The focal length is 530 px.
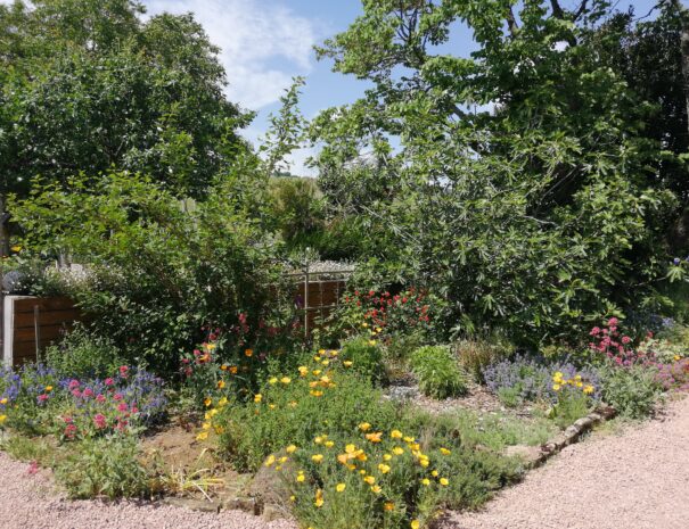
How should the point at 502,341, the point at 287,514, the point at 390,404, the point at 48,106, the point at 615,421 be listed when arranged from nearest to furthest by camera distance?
the point at 287,514 < the point at 390,404 < the point at 615,421 < the point at 502,341 < the point at 48,106

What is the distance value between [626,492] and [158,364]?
12.7ft

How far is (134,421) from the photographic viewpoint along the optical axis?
3895mm

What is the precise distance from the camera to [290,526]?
278cm

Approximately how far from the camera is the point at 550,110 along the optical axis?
22.5 ft

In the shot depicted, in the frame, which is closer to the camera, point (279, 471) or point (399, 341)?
point (279, 471)

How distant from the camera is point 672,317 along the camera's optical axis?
756 centimetres

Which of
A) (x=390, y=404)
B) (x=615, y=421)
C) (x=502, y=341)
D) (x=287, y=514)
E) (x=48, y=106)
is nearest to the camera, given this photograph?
(x=287, y=514)

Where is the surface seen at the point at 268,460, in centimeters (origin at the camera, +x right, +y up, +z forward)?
(-44, -112, 302)

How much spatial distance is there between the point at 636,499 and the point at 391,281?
380 cm

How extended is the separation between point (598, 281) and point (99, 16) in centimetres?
1376

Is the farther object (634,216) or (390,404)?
(634,216)

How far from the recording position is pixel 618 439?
4.02m

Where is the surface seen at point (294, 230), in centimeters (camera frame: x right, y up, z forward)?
(-102, 70, 1072)

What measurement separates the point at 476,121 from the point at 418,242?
2.96 meters

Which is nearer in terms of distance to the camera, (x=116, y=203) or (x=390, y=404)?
(x=390, y=404)

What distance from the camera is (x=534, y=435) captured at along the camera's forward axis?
386 cm

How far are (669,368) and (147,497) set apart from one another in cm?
492

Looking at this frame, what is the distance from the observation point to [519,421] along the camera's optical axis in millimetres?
4273

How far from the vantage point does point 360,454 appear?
286cm

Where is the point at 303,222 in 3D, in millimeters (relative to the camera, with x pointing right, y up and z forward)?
(-842, 865, 10812)

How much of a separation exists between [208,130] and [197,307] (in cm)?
451

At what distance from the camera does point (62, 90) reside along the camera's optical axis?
7.27 m
